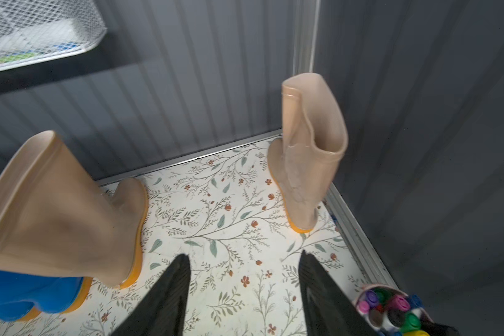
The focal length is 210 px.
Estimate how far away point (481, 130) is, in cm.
20.4
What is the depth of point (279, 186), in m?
0.509
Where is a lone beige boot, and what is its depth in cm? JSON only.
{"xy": [309, 158], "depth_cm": 26.6}
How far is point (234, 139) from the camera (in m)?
0.654
